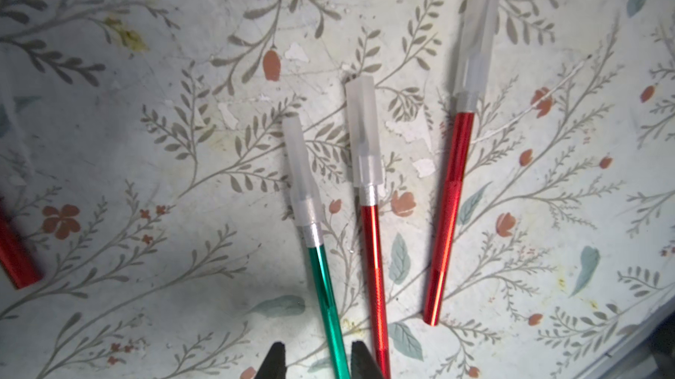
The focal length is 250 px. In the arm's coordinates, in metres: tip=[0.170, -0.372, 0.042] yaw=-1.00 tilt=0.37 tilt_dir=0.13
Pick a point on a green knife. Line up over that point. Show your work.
Green knife: pixel (324, 291)
Where the gripper would land: (307, 316)
Gap right in the image ≈ 0.008 m
Gap up in the image ≈ 0.014 m
Image right, in the arm's axes = (cos(yaw), sin(yaw)) = (cos(-1.00), sin(-1.00)) = (0.540, -0.841)
Image up, in the arm's axes = (-sin(yaw), cos(yaw)) = (0.841, 0.540)
Move = gap right · image right + gap up · image up = 0.008 · (0.540, -0.841) + 0.014 · (0.841, 0.540) = (0.016, 0.001) m
New position = tip + move = (0.170, -0.372) + (0.016, 0.001) = (0.186, -0.371) m
Distance to move = √(0.016² + 0.001²) = 0.016 m
Lined up already (within 0.02 m)? 0.016 < 0.02, so yes
